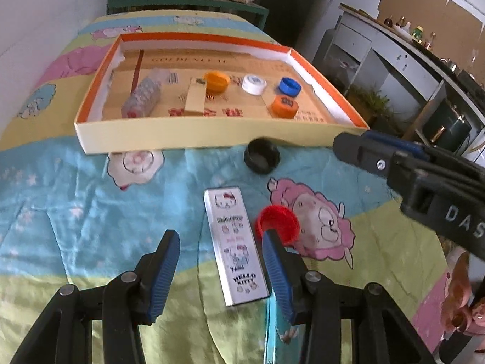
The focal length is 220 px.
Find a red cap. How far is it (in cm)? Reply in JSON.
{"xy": [278, 218], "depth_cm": 14.7}
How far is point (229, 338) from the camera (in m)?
0.099
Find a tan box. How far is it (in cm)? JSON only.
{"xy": [110, 87], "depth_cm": 20.7}
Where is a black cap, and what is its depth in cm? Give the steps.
Pixel: (261, 154)
Edge pixels: (249, 143), (274, 168)
Size in pixels = sqrt((274 - 249)^2 + (168 - 143)^2) = 35 px
Real size ≈ 2.8 cm
Distance from the camera = focal length * real size / size in pixels = 220 * 2.8 / 35 = 17.6 cm
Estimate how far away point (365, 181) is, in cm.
20.1
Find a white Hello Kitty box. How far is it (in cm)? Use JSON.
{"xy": [243, 283], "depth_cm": 11.3}
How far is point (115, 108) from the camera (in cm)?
18.9
